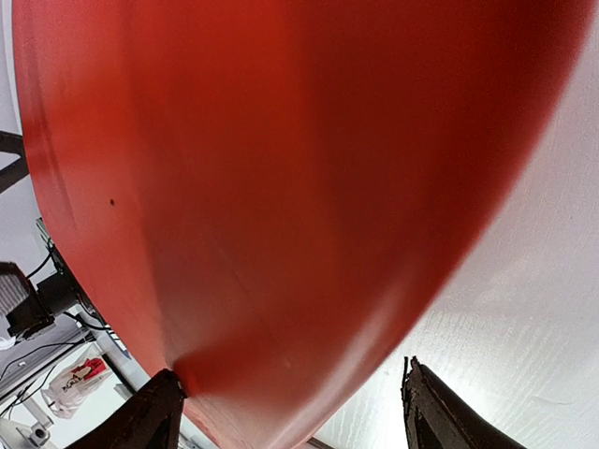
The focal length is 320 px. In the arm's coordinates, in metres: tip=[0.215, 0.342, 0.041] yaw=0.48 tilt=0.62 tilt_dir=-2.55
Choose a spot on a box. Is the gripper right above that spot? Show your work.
Box: pixel (282, 168)
Where the gripper would land: (290, 388)
Gap right in the picture ≈ -0.005 m
Gap up in the picture ≈ 0.069 m
Picture right, in the arm's axes = (cos(yaw), sin(yaw)) = (cos(0.48), sin(0.48)) = (0.887, 0.462)
Picture up, in the arm's axes = (-sin(yaw), cos(yaw)) = (-0.462, 0.887)
Move = gap right × picture right + gap up × picture up = -0.005 × (0.887, 0.462) + 0.069 × (-0.462, 0.887) = (-0.036, 0.059) m
Goal = tip + move = (0.215, 0.342) + (-0.036, 0.059) = (0.179, 0.401) m
Distance to move = √((-0.036)² + 0.059²) = 0.069 m
Lined up (within 0.02 m)? 0.069 ≥ 0.02, so no
